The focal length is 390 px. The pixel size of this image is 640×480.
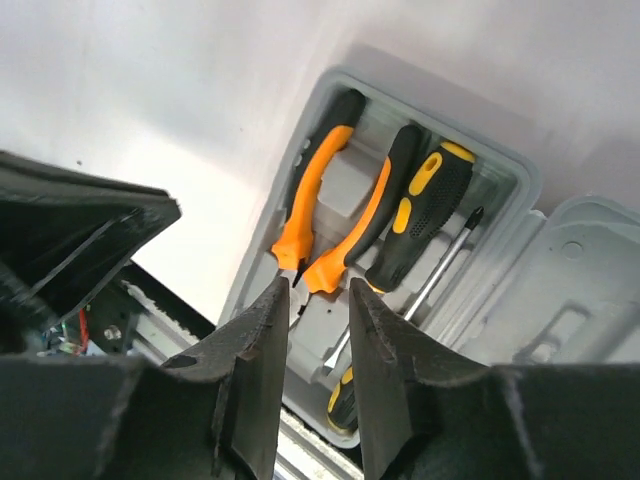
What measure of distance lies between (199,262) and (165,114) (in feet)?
0.36

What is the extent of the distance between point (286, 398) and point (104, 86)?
274 mm

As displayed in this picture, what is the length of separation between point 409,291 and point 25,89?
0.38 metres

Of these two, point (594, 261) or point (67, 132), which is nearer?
point (594, 261)

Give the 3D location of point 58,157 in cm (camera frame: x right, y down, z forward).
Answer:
(-23.9, -7.4, 34.9)

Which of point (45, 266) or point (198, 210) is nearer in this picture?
point (45, 266)

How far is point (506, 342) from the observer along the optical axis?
0.646ft

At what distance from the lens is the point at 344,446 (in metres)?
0.24

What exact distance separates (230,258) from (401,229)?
5.44 inches

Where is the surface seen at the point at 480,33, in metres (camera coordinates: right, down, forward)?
(0.075, -0.098, 0.184)

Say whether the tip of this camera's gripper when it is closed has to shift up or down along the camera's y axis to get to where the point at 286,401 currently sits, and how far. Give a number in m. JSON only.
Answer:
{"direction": "down", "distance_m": 0.092}

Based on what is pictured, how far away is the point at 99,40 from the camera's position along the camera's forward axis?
29.7 cm

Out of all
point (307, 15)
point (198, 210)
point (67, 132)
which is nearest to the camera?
point (307, 15)

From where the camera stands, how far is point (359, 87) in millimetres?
199

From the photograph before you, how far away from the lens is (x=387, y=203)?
0.648 ft

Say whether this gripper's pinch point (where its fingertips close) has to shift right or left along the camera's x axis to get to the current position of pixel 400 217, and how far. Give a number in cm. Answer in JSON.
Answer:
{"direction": "right", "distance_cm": 4.1}

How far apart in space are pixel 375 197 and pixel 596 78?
0.11m

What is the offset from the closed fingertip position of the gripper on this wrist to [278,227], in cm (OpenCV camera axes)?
(-2.5, -2.4, 8.9)

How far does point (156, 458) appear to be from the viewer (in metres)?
0.04

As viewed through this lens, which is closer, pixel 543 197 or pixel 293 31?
pixel 543 197

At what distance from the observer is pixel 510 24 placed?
178mm

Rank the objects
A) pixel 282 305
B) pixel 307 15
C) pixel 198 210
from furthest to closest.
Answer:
pixel 198 210
pixel 307 15
pixel 282 305

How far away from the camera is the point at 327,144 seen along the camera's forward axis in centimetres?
20.8

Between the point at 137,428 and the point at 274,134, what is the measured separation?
228mm

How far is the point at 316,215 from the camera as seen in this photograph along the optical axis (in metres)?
0.23

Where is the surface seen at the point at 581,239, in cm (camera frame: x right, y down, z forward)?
(11.5, 0.0, 17.3)

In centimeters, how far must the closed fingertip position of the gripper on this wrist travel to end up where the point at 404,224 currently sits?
6.7
